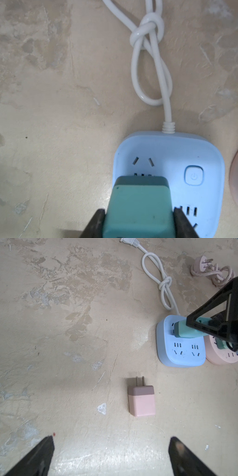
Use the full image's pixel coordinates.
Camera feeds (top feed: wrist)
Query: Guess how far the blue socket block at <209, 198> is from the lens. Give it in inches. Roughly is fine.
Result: Approximately 5 inches
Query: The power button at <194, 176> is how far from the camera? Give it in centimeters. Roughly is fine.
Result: Approximately 13 centimeters
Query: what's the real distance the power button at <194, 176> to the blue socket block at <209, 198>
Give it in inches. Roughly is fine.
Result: Approximately 1 inch
